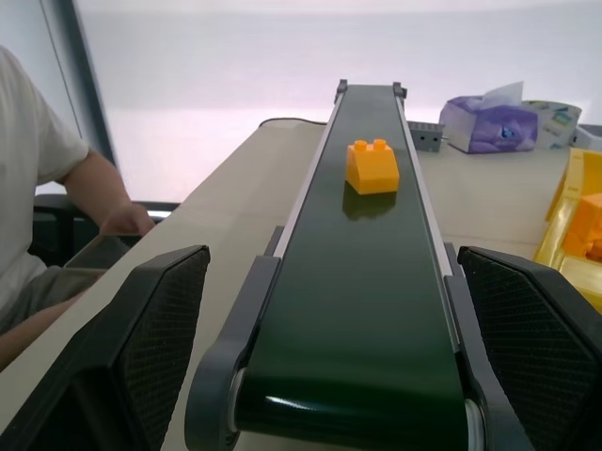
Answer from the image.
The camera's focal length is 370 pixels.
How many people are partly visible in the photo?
One person is partly visible.

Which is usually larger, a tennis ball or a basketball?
A basketball is larger than a tennis ball.

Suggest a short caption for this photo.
Toy block riding a green conveyor belt

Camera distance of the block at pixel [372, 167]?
26.6 cm

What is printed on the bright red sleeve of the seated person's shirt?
The sleeve isn't bright red; it's white or pale, and no print is visible on it.

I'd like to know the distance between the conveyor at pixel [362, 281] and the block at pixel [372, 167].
11.5 cm

